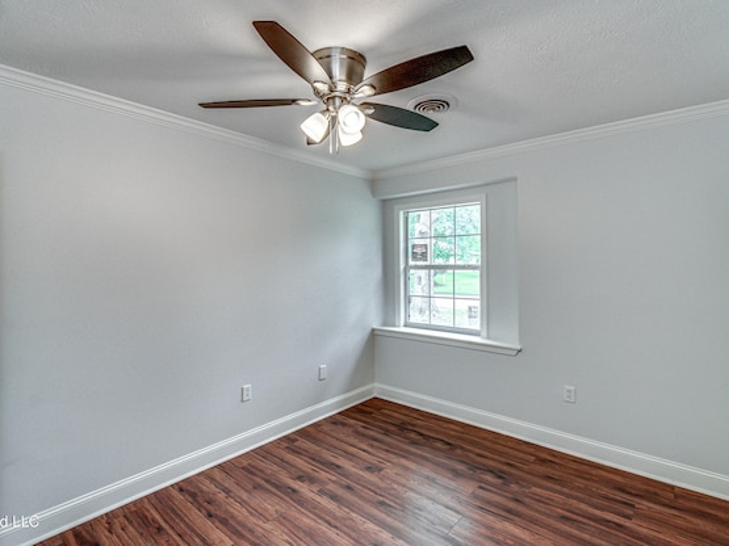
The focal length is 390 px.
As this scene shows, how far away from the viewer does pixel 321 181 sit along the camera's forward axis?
11.9 ft

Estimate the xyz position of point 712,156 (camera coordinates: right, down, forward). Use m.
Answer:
(2.14, -0.72, 2.50)

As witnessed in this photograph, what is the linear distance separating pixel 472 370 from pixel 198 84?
121 inches

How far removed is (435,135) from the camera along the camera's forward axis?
2.97 meters

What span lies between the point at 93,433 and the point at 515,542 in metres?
2.41

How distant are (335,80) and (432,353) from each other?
109 inches

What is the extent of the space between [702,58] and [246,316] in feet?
10.0

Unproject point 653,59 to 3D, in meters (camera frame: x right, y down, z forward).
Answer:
(1.38, -1.02, 1.92)

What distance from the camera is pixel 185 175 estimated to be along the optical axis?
103 inches

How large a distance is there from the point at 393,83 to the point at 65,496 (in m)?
2.73

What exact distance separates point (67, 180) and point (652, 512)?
3.83 m

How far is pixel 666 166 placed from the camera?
2.64 m

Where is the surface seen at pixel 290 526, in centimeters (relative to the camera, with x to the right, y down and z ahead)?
(-41, 140, 214)

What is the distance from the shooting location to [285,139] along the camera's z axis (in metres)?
3.04

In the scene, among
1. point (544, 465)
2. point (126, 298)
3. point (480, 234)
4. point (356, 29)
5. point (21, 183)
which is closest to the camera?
point (356, 29)

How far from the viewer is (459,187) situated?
12.0 feet

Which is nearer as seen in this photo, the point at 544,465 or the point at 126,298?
the point at 126,298

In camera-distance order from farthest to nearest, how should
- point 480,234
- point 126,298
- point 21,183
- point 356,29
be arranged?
point 480,234 > point 126,298 > point 21,183 > point 356,29

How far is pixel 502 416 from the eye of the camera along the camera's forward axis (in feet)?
11.1

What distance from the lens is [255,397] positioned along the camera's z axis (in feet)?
10.0

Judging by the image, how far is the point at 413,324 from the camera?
13.9 feet

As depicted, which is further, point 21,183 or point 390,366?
point 390,366

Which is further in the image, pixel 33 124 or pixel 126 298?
pixel 126 298
